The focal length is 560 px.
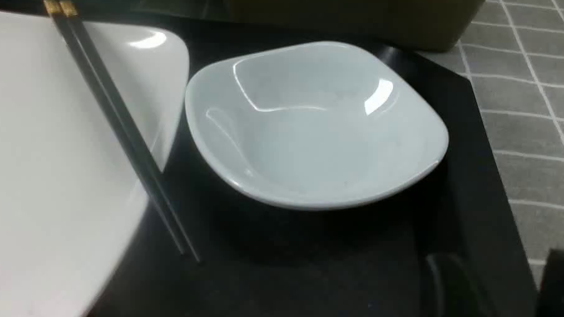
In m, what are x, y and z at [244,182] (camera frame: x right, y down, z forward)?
(-0.017, 0.011, 0.259)

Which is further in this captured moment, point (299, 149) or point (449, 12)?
point (449, 12)

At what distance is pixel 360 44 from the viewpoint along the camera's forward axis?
38.6 centimetres

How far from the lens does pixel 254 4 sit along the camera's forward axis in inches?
15.13

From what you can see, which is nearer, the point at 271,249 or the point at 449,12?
the point at 271,249

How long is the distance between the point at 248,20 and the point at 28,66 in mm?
146

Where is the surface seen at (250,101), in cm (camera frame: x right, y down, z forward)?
(-1.8, -3.3, 32.4)

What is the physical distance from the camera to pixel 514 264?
0.237 metres

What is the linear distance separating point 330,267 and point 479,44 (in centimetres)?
24.4

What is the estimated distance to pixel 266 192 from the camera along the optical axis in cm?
25.2

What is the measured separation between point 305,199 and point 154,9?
243 mm

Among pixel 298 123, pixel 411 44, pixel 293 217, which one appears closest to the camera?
pixel 293 217

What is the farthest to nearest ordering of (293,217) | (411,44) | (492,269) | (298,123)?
(411,44) > (298,123) > (293,217) > (492,269)

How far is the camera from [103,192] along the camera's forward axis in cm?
27.7

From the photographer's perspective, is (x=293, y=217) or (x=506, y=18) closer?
(x=293, y=217)

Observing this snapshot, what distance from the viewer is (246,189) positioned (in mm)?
254

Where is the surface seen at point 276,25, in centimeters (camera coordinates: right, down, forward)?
(-0.4, -9.3, 39.3)

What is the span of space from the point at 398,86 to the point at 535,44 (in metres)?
0.172

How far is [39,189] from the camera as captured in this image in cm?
27.8

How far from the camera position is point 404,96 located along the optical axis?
0.314 m

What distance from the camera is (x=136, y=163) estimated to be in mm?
274

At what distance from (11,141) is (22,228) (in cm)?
6.2

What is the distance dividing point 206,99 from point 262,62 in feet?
0.155
